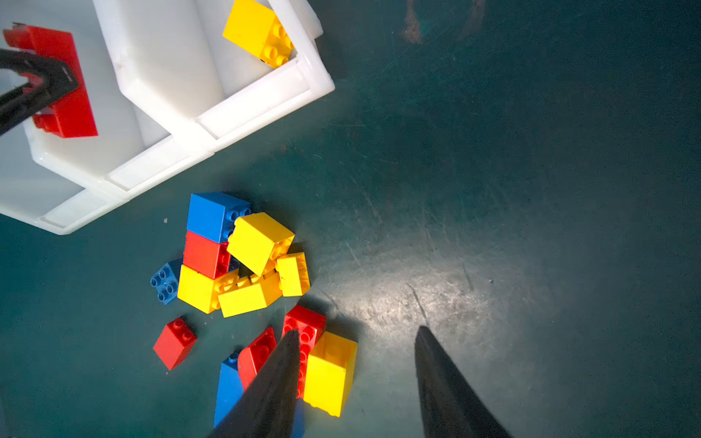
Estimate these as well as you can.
To reach the small blue brick at pixel 215,208, does the yellow lego at pixel 332,356 need to go left or right, judging by the image?
A. left
B. right
A. left
In camera terms, the target is the yellow lego at pixel 332,356: what left/right, up/down and forward/back move should the yellow brick at pixel 259,239 make to get there?
A. right 60mm / up 88mm / back 5mm
B. left 60mm / down 88mm / back 5mm
C. right 60mm / down 88mm / back 5mm
D. left 60mm / up 88mm / back 5mm
C. right 60mm / down 88mm / back 5mm
To place the yellow lego at pixel 332,356 at the small blue brick at pixel 215,208, would a person move it down or up in the picture?
A. down
B. up
B. up
Would a 55mm advance along the gripper axis leave the fingertips short of the level of the small blue brick at pixel 215,208?
A. No
B. Yes
B. Yes
